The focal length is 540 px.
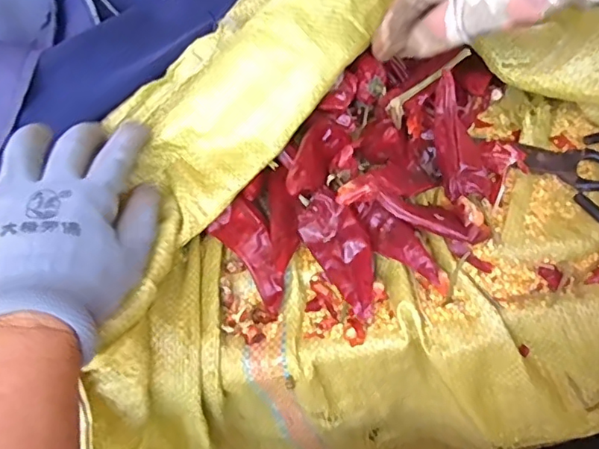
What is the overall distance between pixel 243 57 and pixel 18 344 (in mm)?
217

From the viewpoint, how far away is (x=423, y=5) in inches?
12.83

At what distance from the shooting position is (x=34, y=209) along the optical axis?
1.019ft

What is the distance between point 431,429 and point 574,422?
0.12m

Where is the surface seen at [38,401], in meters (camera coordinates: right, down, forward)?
(-0.115, 0.079, 0.246)

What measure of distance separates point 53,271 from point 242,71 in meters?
0.17

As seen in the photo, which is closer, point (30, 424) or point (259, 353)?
point (30, 424)

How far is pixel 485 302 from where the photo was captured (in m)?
0.34

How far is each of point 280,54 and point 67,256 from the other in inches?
7.32

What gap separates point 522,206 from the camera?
382 mm

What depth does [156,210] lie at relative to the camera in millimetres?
357

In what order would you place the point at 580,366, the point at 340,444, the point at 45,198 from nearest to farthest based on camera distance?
the point at 45,198, the point at 580,366, the point at 340,444

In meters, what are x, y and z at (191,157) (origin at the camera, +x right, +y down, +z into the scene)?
(-0.074, -0.046, 0.388)

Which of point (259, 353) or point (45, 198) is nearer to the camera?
point (45, 198)

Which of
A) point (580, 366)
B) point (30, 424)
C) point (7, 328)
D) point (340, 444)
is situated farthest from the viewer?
point (340, 444)

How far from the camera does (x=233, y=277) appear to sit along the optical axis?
381 mm

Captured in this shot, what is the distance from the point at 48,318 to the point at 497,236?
0.918 feet

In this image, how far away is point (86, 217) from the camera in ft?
1.01

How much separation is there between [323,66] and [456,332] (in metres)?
0.20

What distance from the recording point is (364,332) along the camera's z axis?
0.35m

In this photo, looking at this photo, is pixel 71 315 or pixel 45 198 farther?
pixel 45 198

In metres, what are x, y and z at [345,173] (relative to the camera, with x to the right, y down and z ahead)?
(0.034, -0.036, 0.387)

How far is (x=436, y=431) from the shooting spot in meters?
0.44
